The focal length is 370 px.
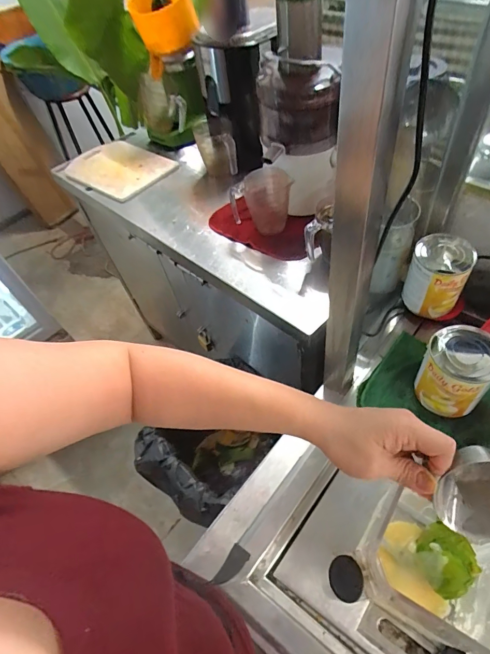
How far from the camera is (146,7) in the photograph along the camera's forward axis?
3.659 feet

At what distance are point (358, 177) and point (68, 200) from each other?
7.705ft

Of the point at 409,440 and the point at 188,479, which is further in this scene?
the point at 188,479

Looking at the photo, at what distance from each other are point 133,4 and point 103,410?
4.298 feet

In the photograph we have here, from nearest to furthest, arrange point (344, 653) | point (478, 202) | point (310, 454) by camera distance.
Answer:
point (344, 653), point (310, 454), point (478, 202)

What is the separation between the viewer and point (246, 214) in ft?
3.135

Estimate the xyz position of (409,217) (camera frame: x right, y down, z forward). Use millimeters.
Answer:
(288, -184, 629)

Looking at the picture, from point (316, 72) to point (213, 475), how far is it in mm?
1039

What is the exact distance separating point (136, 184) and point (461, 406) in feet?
3.269

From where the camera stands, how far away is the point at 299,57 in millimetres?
701

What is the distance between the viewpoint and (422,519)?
43.0 cm

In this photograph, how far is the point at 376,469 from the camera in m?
0.260

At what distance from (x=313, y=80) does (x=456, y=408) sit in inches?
24.74

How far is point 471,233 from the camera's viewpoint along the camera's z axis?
2.125 ft

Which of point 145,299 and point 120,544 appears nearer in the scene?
point 120,544

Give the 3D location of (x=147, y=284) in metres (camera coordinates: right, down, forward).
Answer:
(-0.371, -0.150, 1.536)

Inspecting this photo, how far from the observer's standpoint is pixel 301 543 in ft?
1.629

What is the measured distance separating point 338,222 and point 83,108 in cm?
255.4

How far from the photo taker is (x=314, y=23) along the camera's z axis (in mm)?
637

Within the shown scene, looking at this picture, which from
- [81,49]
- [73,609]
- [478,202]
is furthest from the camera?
[81,49]

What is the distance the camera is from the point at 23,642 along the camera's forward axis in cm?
16.3

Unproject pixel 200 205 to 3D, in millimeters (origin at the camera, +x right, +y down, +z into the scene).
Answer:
(-107, -307, 1025)
